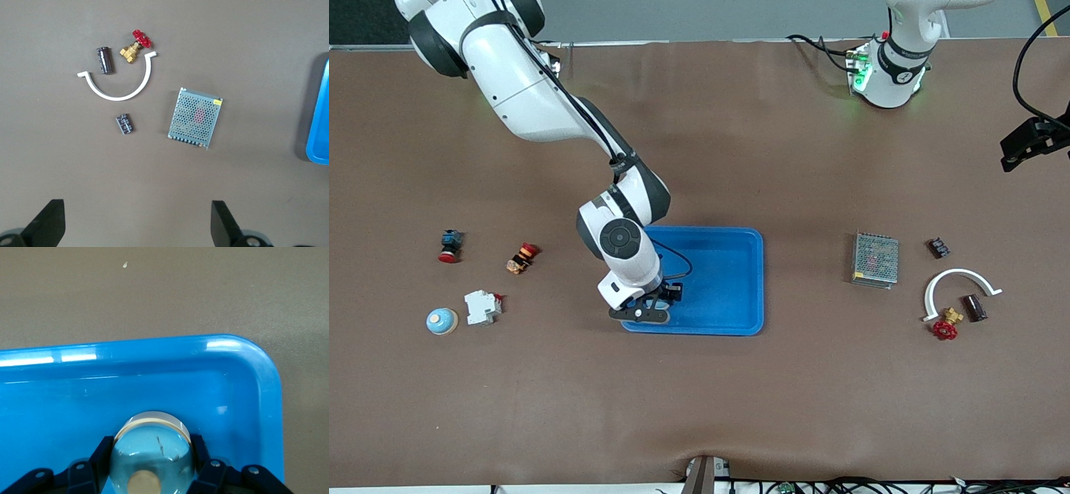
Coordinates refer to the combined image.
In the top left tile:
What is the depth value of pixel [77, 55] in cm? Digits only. 60.9
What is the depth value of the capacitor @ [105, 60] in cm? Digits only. 58.2
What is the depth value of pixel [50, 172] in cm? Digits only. 67.0
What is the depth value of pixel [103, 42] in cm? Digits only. 60.1
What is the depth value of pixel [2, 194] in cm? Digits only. 68.9
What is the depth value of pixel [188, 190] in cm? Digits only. 66.4
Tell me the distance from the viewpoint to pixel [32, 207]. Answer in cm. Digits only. 69.3
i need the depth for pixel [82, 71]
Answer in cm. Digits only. 61.6
